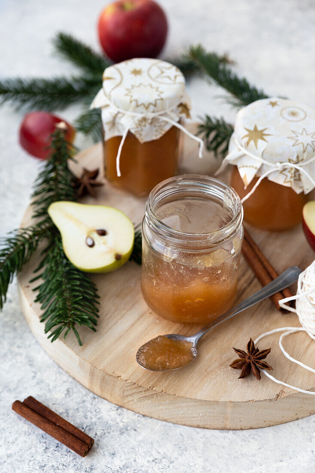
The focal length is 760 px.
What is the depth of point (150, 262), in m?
0.546
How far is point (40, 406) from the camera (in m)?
0.539
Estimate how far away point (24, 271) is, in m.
0.594
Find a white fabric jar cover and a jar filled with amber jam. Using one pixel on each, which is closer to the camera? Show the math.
White fabric jar cover: pixel (142, 100), depth: about 59.1 cm
Jar filled with amber jam: pixel (191, 248), depth: about 52.2 cm
Depths: 52.2 < 59.1
Answer: jar filled with amber jam
